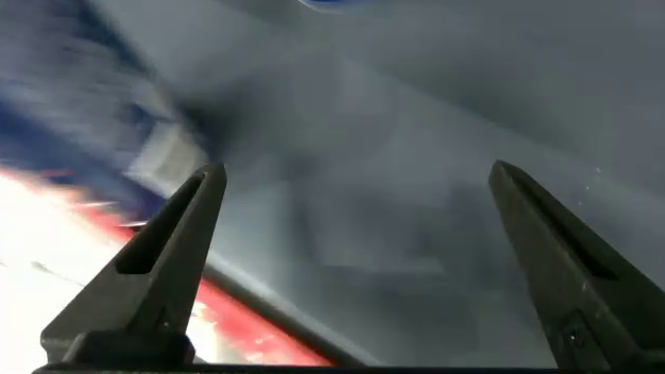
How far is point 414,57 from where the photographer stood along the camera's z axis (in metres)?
0.201

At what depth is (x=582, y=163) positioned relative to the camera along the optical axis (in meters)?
0.176

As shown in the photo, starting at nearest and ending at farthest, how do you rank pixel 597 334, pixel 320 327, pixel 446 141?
pixel 597 334
pixel 320 327
pixel 446 141

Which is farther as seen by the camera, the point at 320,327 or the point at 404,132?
the point at 404,132

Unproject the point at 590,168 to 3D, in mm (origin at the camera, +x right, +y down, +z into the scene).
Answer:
(128, -9, 174)

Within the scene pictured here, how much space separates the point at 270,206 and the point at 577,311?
5.01 inches

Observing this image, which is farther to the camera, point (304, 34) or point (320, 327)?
point (304, 34)

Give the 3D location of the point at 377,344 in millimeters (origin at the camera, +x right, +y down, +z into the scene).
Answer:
(19, 67, 148)

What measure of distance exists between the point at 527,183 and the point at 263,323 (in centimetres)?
11.8

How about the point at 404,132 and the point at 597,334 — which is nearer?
the point at 597,334

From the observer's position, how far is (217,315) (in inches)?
6.18

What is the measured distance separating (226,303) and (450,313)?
9.9 centimetres

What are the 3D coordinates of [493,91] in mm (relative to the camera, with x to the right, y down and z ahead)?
(88, -52, 192)

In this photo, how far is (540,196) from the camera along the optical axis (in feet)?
0.336

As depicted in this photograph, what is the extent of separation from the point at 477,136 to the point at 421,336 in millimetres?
103

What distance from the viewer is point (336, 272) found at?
0.159m

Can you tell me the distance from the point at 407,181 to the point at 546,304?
0.091 metres

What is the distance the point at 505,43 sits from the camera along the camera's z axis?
0.203 m

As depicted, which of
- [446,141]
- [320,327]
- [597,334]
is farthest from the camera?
[446,141]

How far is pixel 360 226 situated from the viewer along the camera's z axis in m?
0.167

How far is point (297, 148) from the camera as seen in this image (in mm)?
183

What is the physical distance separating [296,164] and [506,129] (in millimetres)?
111

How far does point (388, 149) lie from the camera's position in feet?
0.595
